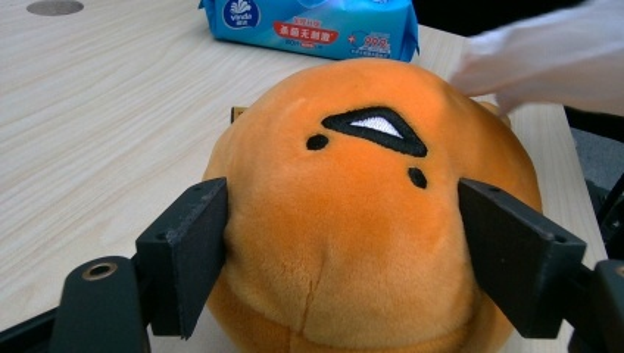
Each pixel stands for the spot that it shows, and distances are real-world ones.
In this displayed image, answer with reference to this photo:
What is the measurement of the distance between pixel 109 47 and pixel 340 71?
28.4 centimetres

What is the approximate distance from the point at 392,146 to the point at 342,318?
0.043 metres

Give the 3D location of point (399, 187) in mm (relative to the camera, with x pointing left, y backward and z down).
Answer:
(-21, -77, 3)

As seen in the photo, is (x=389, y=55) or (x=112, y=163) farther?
(x=389, y=55)

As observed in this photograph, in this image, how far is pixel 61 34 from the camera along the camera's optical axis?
29.5cm

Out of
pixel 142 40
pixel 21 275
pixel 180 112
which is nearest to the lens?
pixel 21 275

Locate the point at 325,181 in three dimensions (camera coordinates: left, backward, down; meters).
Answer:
(-0.003, -0.074, 0.001)

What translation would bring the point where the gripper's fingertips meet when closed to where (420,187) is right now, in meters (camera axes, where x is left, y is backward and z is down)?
(-0.018, 0.033, -0.005)

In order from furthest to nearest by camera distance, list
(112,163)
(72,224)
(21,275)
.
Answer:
(112,163) → (72,224) → (21,275)

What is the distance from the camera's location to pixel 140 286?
61 mm

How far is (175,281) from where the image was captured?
0.063 m

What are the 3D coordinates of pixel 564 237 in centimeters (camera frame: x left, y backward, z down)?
(-5.0, -6.3, 1.2)

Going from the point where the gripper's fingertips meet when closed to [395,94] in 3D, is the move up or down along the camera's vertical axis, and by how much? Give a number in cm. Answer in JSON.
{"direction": "up", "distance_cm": 3.1}

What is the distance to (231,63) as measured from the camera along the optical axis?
0.961 ft

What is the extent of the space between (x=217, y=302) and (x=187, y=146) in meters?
0.145

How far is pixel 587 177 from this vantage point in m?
1.285

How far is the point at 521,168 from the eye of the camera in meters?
0.104

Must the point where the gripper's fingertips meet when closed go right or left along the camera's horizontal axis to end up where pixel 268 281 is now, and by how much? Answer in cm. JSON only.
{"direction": "left", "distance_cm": 2.0}

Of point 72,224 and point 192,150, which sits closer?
point 72,224

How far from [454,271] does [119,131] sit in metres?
0.219

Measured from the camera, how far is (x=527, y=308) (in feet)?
0.214

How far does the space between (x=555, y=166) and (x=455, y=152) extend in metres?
0.211

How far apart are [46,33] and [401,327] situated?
0.385m

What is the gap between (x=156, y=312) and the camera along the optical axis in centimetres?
6.5

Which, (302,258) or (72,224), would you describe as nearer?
(302,258)

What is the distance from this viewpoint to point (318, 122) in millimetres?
83

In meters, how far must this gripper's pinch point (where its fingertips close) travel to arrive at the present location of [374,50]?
0.236
